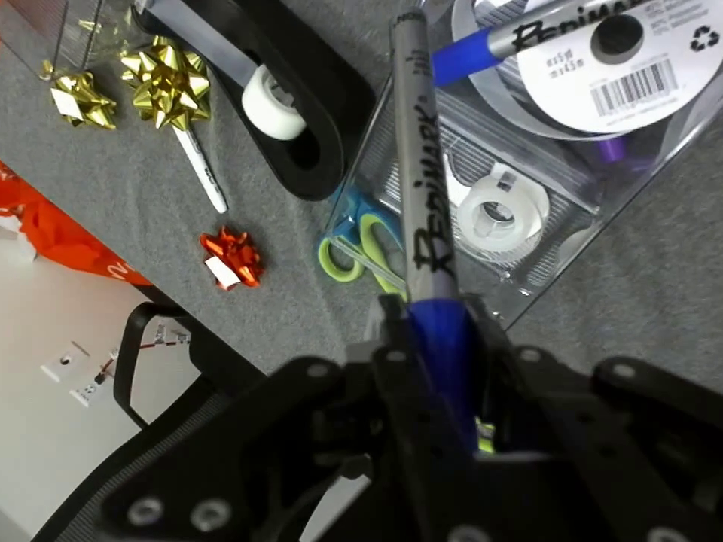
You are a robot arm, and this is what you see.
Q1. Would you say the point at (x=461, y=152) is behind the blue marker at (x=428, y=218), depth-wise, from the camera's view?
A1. Yes

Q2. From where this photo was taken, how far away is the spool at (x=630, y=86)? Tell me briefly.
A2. About 250 millimeters from the camera.

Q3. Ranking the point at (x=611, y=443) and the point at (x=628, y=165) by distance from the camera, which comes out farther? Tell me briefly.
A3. It would be the point at (x=628, y=165).

